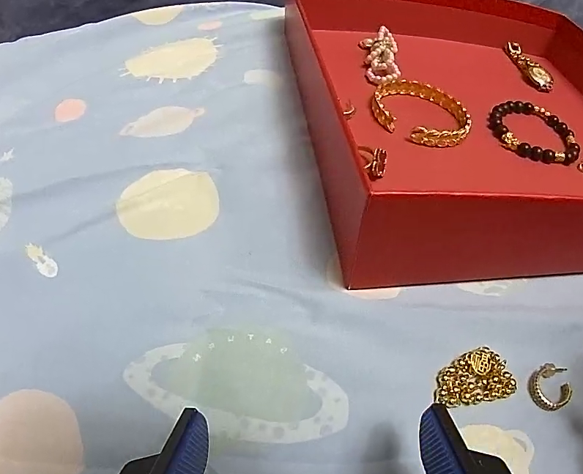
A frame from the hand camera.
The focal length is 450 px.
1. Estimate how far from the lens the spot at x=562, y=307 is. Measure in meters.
0.170
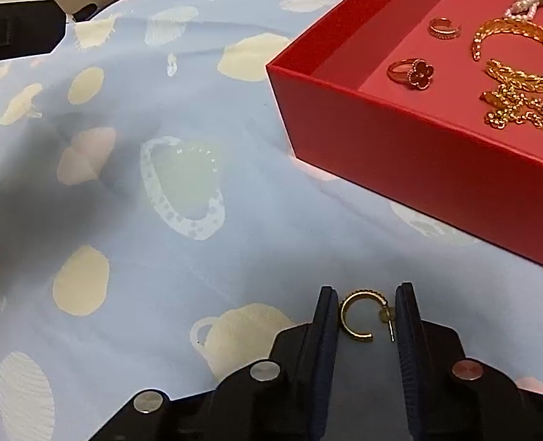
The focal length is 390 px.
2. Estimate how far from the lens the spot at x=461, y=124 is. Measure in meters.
0.153
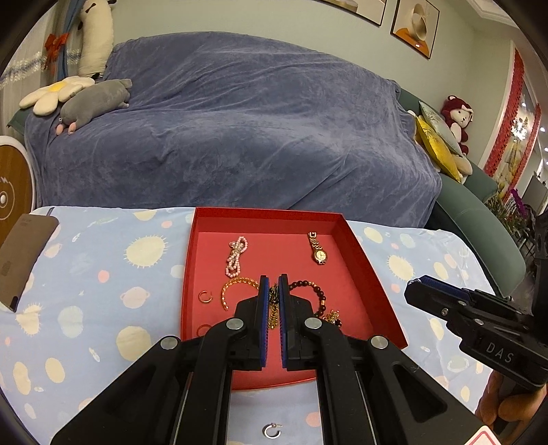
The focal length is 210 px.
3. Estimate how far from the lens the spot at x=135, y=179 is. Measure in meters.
0.669
